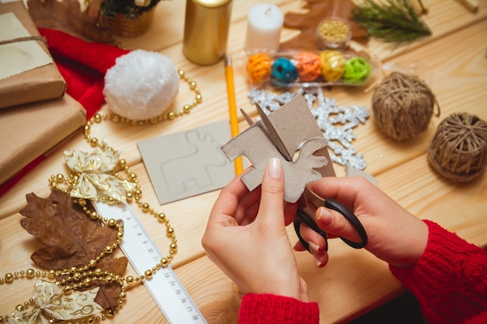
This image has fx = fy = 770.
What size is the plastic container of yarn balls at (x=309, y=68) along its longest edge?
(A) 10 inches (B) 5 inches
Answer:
(B) 5 inches
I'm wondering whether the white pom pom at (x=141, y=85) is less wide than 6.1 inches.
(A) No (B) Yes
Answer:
(B) Yes
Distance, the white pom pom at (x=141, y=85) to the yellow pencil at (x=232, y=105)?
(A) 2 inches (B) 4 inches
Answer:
(B) 4 inches
